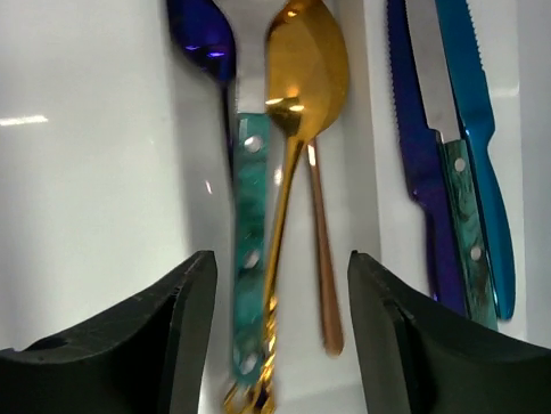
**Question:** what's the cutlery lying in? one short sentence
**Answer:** It's lying in a white tray or drawer with a raised divider.

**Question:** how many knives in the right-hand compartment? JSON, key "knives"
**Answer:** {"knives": 3}

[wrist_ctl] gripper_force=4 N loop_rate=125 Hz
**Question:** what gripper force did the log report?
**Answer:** 4 N

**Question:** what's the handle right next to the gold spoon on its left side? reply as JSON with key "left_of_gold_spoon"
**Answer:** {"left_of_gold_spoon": "teal handle with rivets"}

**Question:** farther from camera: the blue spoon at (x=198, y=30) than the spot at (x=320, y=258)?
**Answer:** No.

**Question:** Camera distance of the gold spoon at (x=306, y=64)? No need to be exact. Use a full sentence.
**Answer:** The depth of the gold spoon at (x=306, y=64) is 18 centimeters.

